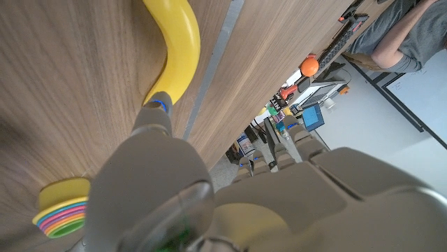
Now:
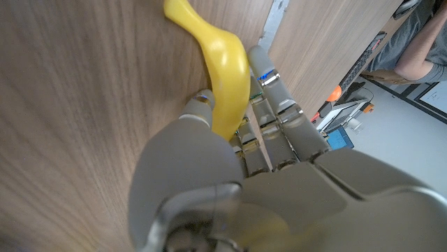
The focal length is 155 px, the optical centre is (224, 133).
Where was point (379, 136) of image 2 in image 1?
[347, 117]
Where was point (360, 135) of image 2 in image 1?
[332, 114]
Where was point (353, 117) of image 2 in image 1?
[330, 97]
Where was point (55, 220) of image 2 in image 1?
[59, 130]
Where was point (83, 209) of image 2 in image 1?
[81, 125]
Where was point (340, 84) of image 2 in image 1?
[319, 60]
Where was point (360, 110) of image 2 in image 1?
[337, 91]
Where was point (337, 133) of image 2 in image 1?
[312, 109]
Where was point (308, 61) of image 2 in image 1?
[276, 29]
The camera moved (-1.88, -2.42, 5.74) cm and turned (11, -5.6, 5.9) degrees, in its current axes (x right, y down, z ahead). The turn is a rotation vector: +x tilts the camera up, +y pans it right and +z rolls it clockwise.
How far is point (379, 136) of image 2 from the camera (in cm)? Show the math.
Match in image 1: (347, 117)
Lens distortion: small
Corrected for the turn = (347, 117) rotated by (-11, 5.6, -5.9) degrees = (371, 132)
Parallax in x = 371 − 379 = -8 px, too small to triangulate
Depth by eye ≈ 163.8 cm
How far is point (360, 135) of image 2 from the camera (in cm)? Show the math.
Match in image 1: (332, 114)
Lens distortion: small
Corrected for the turn = (332, 114) rotated by (-11, 5.6, -5.9) degrees = (353, 131)
Parallax in x = 353 − 360 = -7 px, too small to triangulate
Depth by eye ≈ 176.6 cm
